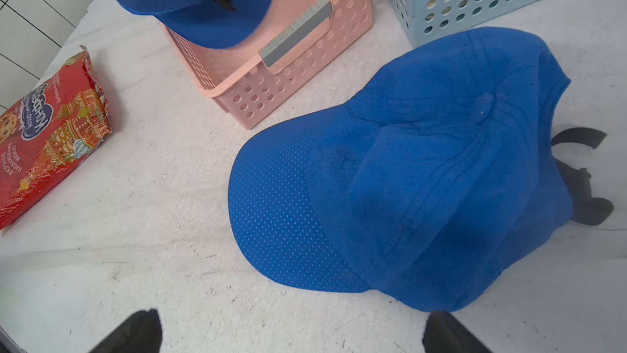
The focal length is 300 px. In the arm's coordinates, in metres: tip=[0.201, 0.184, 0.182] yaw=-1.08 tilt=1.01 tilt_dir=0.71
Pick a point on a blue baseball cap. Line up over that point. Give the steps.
Blue baseball cap: pixel (399, 192)
Going straight down, the gripper lands at: (363, 333)
Gap right in the image ≈ 0.042 m
Gap up in the image ≈ 0.070 m
Image right, in the arm's axes = (cos(yaw), sin(yaw)) = (cos(-1.08), sin(-1.08)) = (0.471, -0.882)
Image up, in the arm's axes = (-sin(yaw), cos(yaw)) = (0.882, 0.471)
Move = gap right * image right + gap up * image up = 0.042 * (0.471, -0.882) + 0.070 * (0.882, 0.471) = (0.082, -0.004) m
Goal = tip + move = (0.201, 0.184) + (0.082, -0.004) = (0.283, 0.180) m
Distance to move = sqrt(0.082^2 + (-0.004)^2) = 0.082 m
Lined up before the move (within 0.02 m)? 0.082 >= 0.02, so no
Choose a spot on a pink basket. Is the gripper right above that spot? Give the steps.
Pink basket: pixel (319, 16)
Going straight down, the gripper lands at: (363, 333)
Gap right in the image ≈ -0.002 m
Gap up in the image ≈ 0.242 m
Image right, in the arm's axes = (cos(yaw), sin(yaw)) = (cos(-1.08), sin(-1.08)) = (0.471, -0.882)
Image up, in the arm's axes = (-sin(yaw), cos(yaw)) = (0.882, 0.471)
Move = gap right * image right + gap up * image up = -0.002 * (0.471, -0.882) + 0.242 * (0.882, 0.471) = (0.213, 0.116) m
Goal = tip + move = (0.201, 0.184) + (0.213, 0.116) = (0.414, 0.300) m
Distance to move = sqrt(0.213^2 + 0.116^2) = 0.243 m
Lined up (within 0.02 m)? 0.243 >= 0.02, so no
